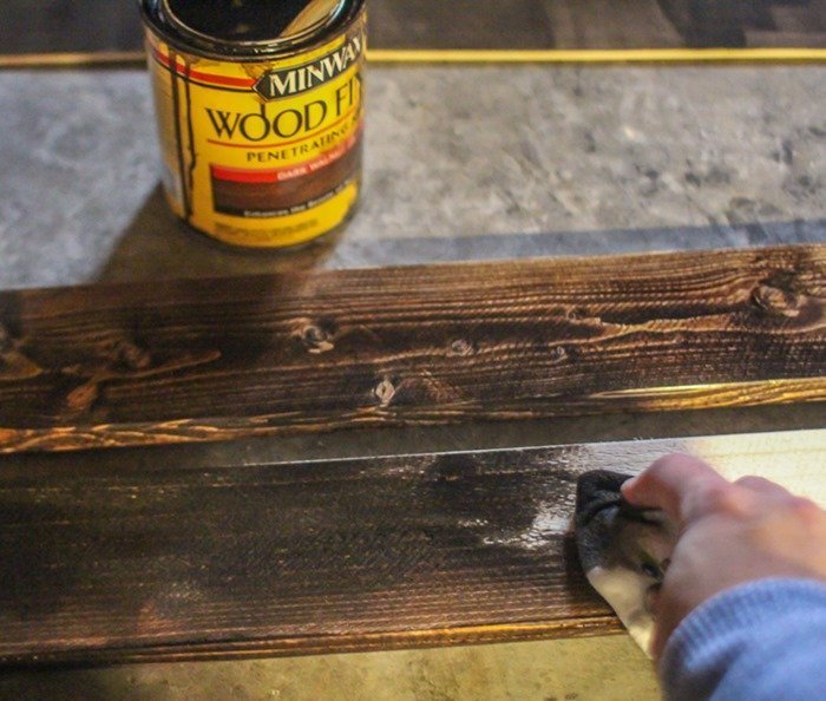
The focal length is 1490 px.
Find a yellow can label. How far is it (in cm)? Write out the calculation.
Pixel: (262, 141)
Edges: (161, 143), (361, 133)
Span in the image = sqrt((361 - 161)^2 + (143 - 133)^2) = 200 px
Actual span ≈ 7.7 cm
Depth = focal length * actual span / span in the image = 1490 * 7.7 / 200 = 57.4 cm
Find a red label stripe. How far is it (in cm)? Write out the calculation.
Pixel: (283, 171)
Edges: (214, 177), (358, 139)
Span in the image = sqrt((358 - 214)^2 + (177 - 139)^2) = 149 px
Actual span ≈ 5.8 cm
Depth = focal length * actual span / span in the image = 1490 * 5.8 / 149 = 58.0 cm
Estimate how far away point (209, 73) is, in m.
0.542
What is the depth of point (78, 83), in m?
0.703
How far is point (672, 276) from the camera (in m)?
0.595
